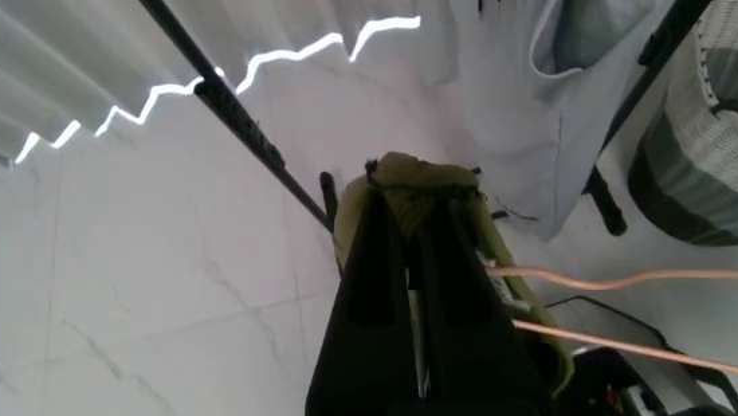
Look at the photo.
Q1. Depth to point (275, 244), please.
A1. Depth: 129.3cm.

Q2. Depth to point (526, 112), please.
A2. Depth: 57.6cm.

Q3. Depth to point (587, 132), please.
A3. Depth: 53.2cm.

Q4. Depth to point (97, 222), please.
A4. Depth: 141.1cm.

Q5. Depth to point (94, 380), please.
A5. Depth: 122.1cm.

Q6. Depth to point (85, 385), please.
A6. Depth: 121.9cm.

